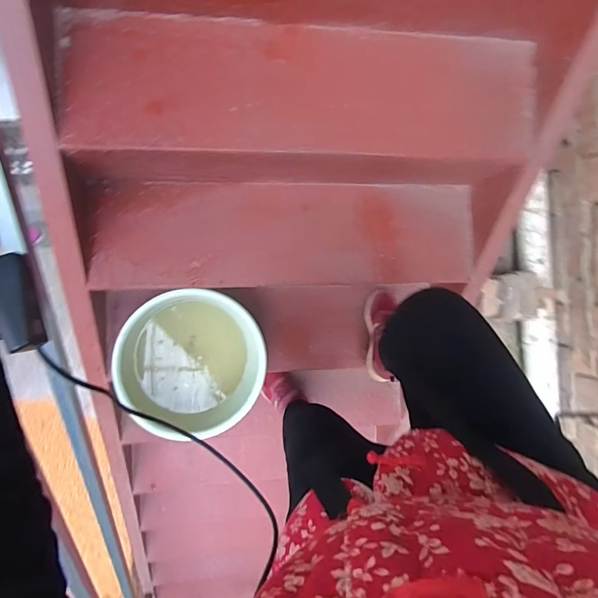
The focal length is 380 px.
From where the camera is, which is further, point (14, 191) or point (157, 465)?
point (157, 465)

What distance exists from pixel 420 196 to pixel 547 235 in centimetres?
41.5

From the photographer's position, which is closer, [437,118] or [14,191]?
[14,191]

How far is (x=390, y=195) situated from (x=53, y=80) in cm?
70.6

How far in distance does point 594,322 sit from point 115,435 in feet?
4.190

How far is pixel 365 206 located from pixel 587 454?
32.84 inches

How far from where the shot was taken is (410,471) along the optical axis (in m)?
0.405

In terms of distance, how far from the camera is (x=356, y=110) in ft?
2.319

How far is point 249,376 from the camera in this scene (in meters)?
0.935

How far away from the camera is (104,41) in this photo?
1.879ft

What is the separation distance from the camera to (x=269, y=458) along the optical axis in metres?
1.300

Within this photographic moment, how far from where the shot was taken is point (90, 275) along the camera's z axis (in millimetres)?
774

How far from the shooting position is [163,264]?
813mm

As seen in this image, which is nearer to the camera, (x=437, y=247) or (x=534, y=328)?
(x=437, y=247)

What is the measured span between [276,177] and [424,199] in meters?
0.350

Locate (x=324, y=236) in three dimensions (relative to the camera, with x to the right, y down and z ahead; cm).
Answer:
(5.3, -15.4, 90.6)

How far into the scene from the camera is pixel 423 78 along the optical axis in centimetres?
72.5

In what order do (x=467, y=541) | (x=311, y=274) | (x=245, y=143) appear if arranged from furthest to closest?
1. (x=311, y=274)
2. (x=245, y=143)
3. (x=467, y=541)

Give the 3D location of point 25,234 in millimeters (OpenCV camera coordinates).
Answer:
(-385, -92, 488)

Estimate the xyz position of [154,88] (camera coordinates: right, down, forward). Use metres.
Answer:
(-0.250, -0.366, 0.601)

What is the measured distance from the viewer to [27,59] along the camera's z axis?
1.606ft

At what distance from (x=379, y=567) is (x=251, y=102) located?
2.212 feet

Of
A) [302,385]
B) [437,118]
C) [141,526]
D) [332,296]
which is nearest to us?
[437,118]
